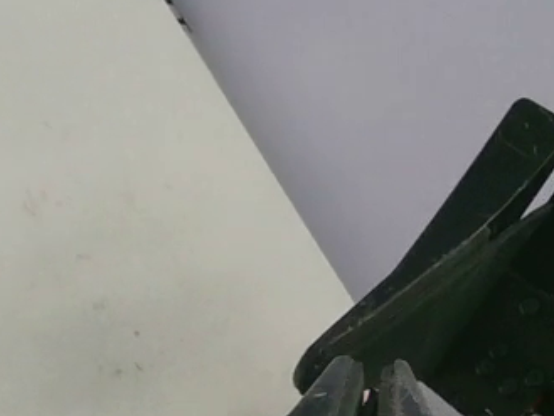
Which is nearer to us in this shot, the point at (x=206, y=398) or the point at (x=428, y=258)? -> From the camera's viewpoint, the closer of the point at (x=206, y=398) and the point at (x=428, y=258) is the point at (x=428, y=258).
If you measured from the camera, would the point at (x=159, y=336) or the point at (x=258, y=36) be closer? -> From the camera's viewpoint, the closer of the point at (x=159, y=336) and the point at (x=258, y=36) is the point at (x=159, y=336).
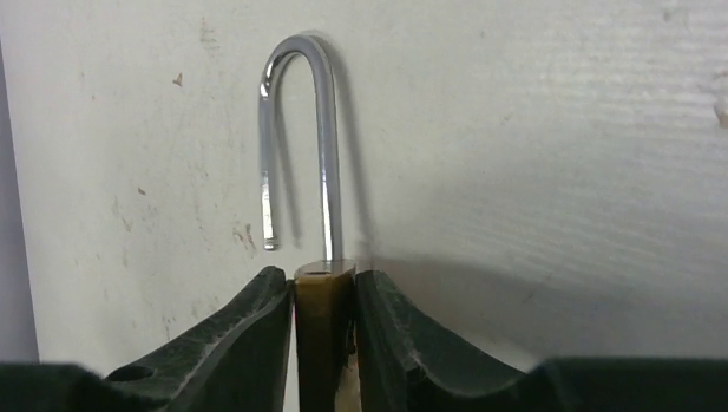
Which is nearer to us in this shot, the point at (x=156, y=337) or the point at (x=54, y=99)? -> From the camera's viewpoint, the closer of the point at (x=156, y=337) and the point at (x=54, y=99) is the point at (x=156, y=337).
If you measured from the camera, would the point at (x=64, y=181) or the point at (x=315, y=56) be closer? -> From the camera's viewpoint, the closer of the point at (x=64, y=181) and the point at (x=315, y=56) is the point at (x=315, y=56).
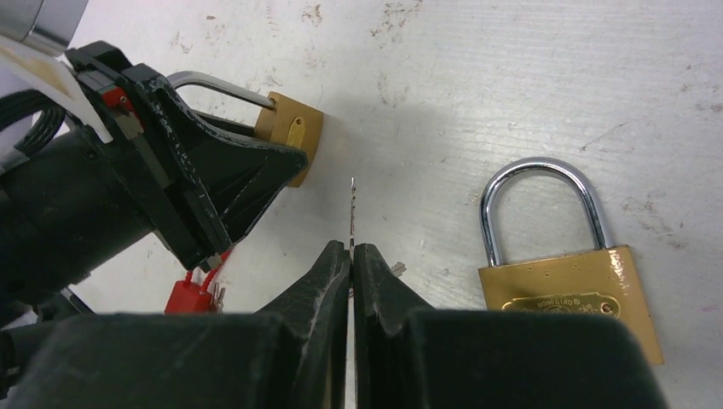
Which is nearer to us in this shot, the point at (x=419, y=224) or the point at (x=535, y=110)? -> From the camera's viewpoint, the closer of the point at (x=419, y=224) and the point at (x=535, y=110) is the point at (x=535, y=110).
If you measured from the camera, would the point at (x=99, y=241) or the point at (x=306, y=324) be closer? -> From the camera's viewpoint, the closer of the point at (x=99, y=241) and the point at (x=306, y=324) is the point at (x=306, y=324).
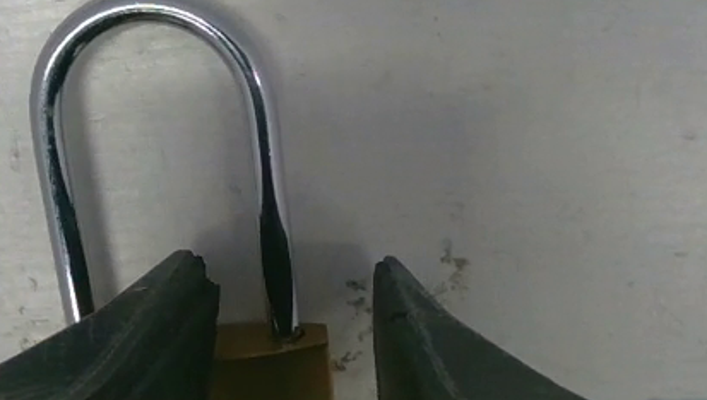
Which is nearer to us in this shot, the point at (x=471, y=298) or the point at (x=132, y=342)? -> From the camera's viewpoint, the closer of the point at (x=471, y=298) and the point at (x=132, y=342) is the point at (x=132, y=342).
